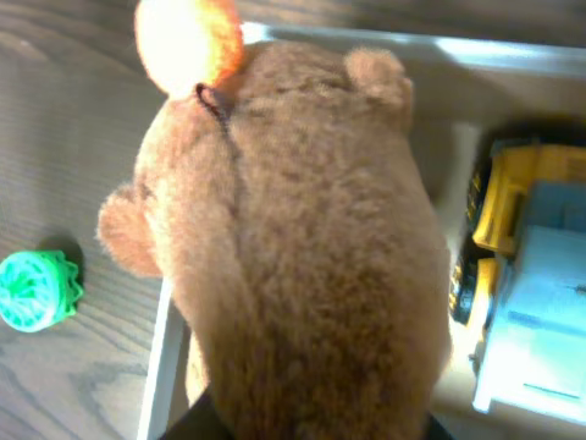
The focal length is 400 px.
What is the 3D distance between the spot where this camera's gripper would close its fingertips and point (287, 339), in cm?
3.2

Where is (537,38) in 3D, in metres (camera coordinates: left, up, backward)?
(-0.119, 0.088, -0.185)

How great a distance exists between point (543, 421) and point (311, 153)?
7.58 inches

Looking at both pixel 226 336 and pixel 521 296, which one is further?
pixel 521 296

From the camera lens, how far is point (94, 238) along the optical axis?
0.270m

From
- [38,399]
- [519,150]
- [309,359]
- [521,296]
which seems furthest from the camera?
[38,399]

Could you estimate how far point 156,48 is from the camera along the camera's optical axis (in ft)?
0.287

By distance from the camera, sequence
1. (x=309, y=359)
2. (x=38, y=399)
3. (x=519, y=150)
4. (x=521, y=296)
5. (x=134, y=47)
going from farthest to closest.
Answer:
(x=38, y=399), (x=134, y=47), (x=519, y=150), (x=521, y=296), (x=309, y=359)

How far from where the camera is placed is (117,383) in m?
0.268

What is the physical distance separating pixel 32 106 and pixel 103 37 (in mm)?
74

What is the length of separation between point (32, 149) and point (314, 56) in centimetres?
27.4

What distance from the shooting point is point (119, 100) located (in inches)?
10.28

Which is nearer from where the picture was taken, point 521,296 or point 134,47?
point 521,296

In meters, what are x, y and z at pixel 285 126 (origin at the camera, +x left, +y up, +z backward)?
(0.002, 0.019, -0.081)

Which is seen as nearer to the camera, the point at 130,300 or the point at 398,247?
the point at 398,247

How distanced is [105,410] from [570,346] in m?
0.277

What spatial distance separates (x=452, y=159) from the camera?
0.650ft

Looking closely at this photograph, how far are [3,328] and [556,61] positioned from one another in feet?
1.203

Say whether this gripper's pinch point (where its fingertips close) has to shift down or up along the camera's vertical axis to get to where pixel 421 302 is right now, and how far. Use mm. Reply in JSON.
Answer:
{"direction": "up", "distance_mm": 20}

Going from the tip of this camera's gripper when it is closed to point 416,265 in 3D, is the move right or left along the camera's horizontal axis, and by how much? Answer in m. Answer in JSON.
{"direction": "right", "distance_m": 0.019}

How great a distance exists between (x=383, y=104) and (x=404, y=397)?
0.058 m

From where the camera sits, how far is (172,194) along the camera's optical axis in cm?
8.2

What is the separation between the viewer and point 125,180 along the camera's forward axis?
10.30 inches

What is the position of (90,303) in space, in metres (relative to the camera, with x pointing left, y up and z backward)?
(0.137, -0.057, -0.273)

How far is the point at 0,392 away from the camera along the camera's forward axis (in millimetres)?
302

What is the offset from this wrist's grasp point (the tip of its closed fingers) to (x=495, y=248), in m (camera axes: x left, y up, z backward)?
(-0.072, 0.024, -0.050)

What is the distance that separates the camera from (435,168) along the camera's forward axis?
20.1cm
